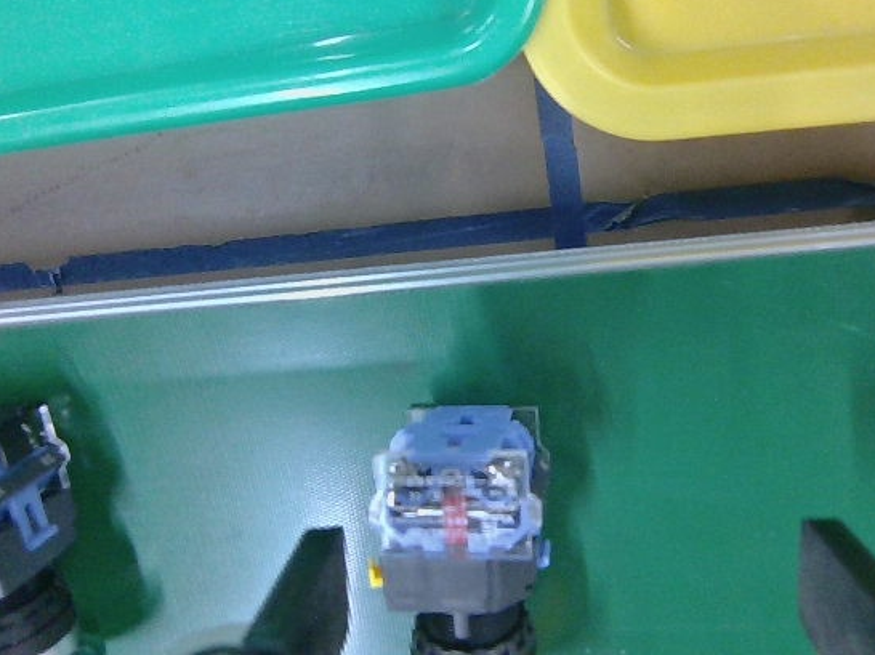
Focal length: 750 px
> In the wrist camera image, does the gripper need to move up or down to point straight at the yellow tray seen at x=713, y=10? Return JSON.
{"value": "up"}
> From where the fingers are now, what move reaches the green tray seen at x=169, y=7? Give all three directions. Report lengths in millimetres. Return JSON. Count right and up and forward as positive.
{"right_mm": -117, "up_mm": 130, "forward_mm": 82}
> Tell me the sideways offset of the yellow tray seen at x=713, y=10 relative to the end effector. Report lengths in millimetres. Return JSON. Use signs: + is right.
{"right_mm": 46}
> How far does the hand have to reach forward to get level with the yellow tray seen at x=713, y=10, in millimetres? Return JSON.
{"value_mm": 68}
